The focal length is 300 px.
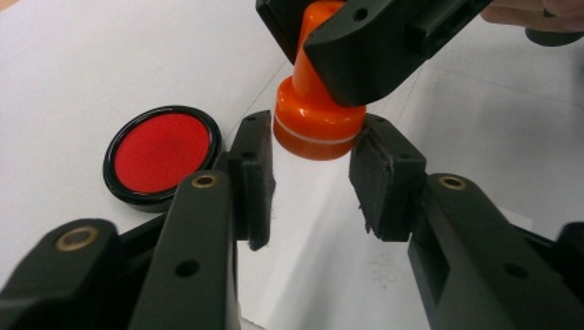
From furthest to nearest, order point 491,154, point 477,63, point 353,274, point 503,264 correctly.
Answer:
point 477,63
point 491,154
point 353,274
point 503,264

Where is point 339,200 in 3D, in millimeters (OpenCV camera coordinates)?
(26, 19, 162)

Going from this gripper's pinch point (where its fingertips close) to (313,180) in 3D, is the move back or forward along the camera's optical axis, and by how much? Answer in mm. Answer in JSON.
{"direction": "forward", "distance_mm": 62}

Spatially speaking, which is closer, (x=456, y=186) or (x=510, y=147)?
(x=456, y=186)

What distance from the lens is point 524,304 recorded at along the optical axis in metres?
0.039

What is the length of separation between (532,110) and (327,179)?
5.45 inches

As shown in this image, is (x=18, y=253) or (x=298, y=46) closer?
(x=298, y=46)

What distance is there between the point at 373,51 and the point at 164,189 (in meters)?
0.134

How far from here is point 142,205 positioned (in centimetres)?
15.6

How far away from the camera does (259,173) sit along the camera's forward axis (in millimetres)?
65

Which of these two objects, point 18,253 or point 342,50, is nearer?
point 342,50

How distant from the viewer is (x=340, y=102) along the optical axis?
0.074 m

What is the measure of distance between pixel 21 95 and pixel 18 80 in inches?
0.79

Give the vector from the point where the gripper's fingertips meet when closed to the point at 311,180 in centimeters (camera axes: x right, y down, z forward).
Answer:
(0.6, 1.3, 6.2)

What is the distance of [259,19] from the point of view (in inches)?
10.04

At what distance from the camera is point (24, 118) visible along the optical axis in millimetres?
213

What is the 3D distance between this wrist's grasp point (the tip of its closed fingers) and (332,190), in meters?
0.063

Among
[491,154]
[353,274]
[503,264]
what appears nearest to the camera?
[503,264]

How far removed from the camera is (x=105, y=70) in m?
0.235

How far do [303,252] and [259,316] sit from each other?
35 millimetres

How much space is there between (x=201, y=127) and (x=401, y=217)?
0.453 ft

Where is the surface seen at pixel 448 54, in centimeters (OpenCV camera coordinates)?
(11.4, -8.2, 21.8)

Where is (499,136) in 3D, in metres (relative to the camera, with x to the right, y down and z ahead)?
(0.123, -0.017, 0.177)

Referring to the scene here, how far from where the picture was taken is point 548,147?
17.1cm

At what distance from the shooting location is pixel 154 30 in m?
0.257

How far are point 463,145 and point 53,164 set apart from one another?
25.4cm

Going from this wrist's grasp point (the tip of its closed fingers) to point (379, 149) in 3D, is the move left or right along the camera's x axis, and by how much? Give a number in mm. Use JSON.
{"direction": "right", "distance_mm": 18}
